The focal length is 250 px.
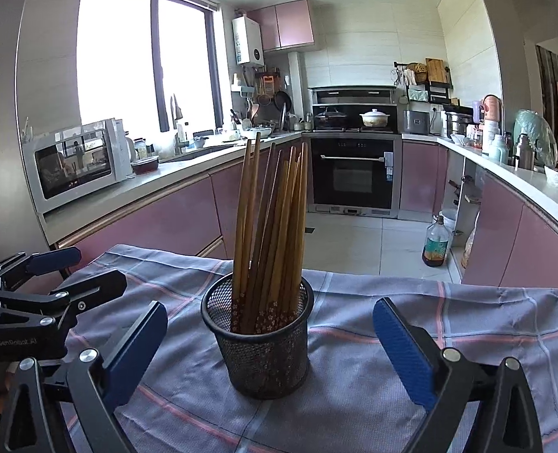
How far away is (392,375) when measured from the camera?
0.199 meters

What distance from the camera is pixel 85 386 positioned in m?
0.046

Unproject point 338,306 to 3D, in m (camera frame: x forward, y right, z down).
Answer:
(0.300, 0.075, 0.100)

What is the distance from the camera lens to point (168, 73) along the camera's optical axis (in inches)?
61.13

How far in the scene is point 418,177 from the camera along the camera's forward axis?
1982 millimetres

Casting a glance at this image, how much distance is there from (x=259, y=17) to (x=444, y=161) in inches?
93.06

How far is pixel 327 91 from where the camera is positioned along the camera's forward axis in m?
2.396

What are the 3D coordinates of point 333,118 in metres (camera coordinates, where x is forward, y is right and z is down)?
(2.193, 0.519, -1.017)

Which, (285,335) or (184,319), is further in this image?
(184,319)

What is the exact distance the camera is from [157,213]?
31.95 inches

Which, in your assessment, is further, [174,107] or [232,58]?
[232,58]

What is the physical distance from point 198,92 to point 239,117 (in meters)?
0.453

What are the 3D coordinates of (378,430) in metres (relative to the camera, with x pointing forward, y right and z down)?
(0.150, 0.087, 0.172)

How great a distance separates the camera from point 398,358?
3.31 inches

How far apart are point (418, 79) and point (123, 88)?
102.46 inches

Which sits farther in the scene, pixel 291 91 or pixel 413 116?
pixel 291 91

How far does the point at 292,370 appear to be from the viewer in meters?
0.190

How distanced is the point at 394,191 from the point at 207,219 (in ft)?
5.701

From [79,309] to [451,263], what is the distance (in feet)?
6.039

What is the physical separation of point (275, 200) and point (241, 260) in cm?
6.3

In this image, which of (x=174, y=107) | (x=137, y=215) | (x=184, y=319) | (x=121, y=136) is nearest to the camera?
(x=184, y=319)

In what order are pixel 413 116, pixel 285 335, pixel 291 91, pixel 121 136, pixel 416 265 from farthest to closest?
pixel 291 91, pixel 413 116, pixel 416 265, pixel 121 136, pixel 285 335

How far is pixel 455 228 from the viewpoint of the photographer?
1.405m
